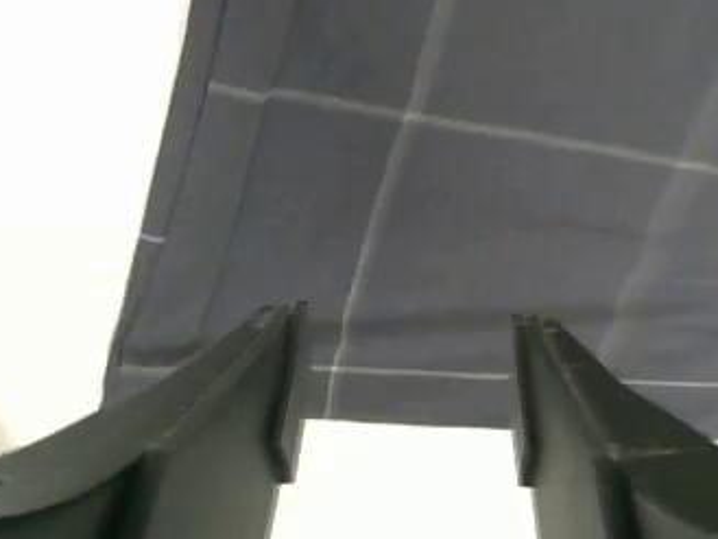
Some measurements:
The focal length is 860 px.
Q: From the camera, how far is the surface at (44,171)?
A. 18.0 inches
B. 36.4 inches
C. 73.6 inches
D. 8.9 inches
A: D
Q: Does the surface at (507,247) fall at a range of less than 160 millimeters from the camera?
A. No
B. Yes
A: A
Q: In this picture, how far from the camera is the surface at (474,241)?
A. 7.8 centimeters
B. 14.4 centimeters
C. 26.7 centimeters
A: C
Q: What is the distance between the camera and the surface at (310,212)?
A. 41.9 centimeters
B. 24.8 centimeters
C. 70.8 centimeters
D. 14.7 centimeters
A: B
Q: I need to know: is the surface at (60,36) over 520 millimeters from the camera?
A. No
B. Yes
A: A
